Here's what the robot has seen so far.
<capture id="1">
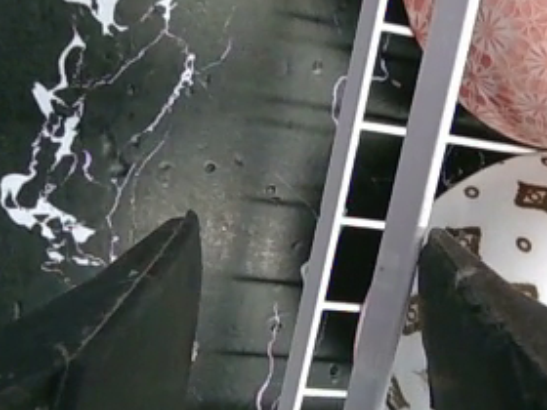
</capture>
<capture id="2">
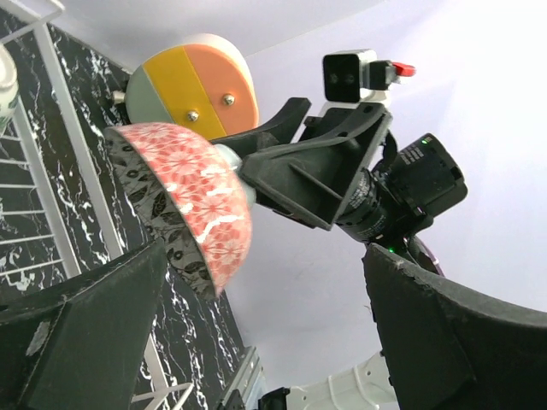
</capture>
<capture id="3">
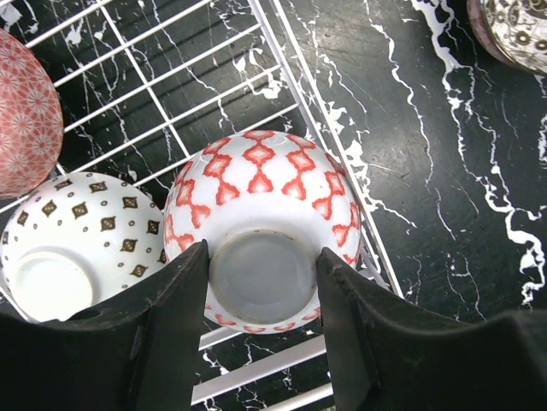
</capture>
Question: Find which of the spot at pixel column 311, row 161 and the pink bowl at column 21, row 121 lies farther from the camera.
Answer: The pink bowl at column 21, row 121.

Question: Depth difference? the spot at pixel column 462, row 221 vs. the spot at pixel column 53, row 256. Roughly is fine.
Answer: Approximately 102mm.

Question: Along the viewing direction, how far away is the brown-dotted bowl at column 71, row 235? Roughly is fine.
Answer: Approximately 198mm.

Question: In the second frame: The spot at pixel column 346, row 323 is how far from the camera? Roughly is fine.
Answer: Approximately 865mm.

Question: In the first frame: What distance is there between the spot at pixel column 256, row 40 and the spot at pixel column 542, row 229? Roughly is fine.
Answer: Approximately 102mm.

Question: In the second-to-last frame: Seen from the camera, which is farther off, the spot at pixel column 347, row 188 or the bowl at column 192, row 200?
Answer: The spot at pixel column 347, row 188.

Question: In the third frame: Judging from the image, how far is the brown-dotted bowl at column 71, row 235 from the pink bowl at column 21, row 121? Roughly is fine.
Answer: Approximately 72mm.

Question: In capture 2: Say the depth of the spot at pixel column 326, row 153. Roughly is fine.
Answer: Approximately 235mm.

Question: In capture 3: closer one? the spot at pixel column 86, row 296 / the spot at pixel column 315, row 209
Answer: The spot at pixel column 315, row 209.

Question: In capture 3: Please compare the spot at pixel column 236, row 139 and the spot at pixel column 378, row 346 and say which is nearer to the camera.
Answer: The spot at pixel column 378, row 346.

